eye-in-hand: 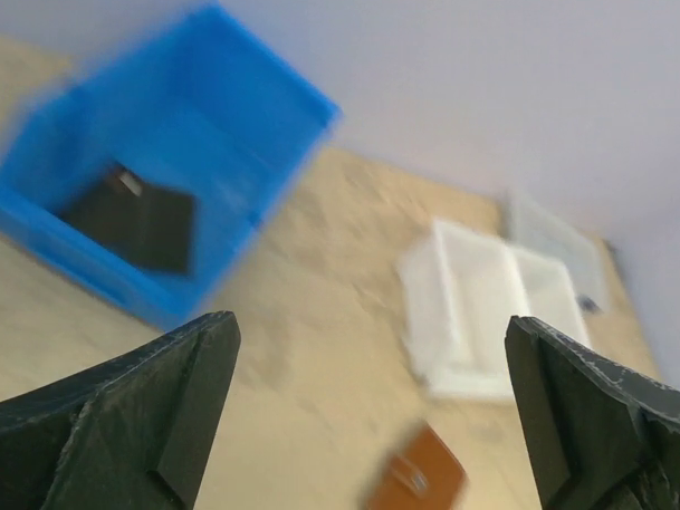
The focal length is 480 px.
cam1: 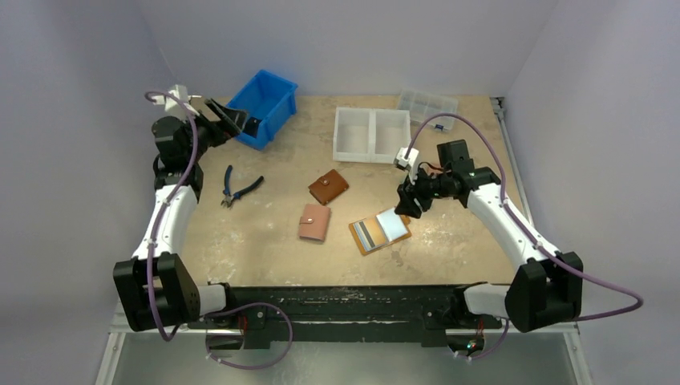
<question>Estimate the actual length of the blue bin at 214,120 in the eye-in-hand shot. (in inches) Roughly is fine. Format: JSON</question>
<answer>{"value_in": 10}</answer>
